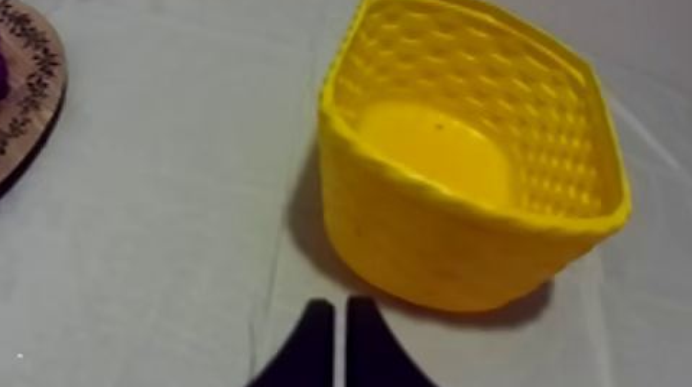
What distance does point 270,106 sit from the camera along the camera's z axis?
0.42 metres

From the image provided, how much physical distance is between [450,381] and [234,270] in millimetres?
136

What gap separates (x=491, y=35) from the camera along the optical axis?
0.41m

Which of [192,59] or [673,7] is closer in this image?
[192,59]

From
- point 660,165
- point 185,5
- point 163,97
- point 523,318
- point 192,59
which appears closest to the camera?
point 523,318

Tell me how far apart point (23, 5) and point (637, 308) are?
0.56 m

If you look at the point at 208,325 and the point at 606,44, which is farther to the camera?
the point at 606,44

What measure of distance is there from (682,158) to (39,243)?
0.62 meters

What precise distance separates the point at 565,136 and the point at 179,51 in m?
0.31

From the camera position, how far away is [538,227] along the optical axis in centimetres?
24.9

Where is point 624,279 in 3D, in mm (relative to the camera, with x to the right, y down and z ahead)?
(214, 67, 391)

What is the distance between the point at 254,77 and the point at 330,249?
16.9 cm

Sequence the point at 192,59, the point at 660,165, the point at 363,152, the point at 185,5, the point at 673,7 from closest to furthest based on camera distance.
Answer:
1. the point at 363,152
2. the point at 192,59
3. the point at 185,5
4. the point at 660,165
5. the point at 673,7

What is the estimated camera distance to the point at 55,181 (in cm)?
31.6

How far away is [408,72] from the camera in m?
0.43

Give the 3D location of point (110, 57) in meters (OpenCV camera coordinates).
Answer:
(-0.187, -0.107, 0.408)

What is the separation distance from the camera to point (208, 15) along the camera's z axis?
48.1cm

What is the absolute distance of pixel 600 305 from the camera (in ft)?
1.20

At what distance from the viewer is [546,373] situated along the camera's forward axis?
12.48 inches

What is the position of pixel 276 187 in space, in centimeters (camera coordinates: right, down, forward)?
(-4.5, -0.4, 36.4)

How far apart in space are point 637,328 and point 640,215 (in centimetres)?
13.1

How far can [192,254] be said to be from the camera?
1.020 ft

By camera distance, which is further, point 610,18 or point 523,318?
point 610,18
